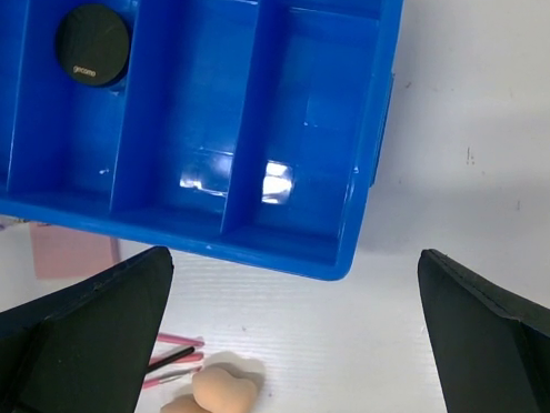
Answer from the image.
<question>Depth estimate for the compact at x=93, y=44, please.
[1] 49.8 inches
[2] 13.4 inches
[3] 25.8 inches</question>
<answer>[2] 13.4 inches</answer>
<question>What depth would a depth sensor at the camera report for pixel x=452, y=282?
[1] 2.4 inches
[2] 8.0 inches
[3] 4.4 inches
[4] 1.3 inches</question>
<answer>[3] 4.4 inches</answer>
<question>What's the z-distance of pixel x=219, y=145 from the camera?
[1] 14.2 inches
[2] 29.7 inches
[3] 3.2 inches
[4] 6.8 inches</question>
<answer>[1] 14.2 inches</answer>
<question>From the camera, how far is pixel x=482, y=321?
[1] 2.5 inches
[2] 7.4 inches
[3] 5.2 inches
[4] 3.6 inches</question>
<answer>[4] 3.6 inches</answer>
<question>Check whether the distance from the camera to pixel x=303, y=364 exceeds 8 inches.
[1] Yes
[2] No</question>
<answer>[1] Yes</answer>
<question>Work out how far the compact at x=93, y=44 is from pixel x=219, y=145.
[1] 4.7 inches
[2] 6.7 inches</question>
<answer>[1] 4.7 inches</answer>
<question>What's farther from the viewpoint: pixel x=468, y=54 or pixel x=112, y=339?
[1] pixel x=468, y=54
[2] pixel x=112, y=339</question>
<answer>[1] pixel x=468, y=54</answer>
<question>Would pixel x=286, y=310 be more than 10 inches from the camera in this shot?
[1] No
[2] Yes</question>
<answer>[2] Yes</answer>
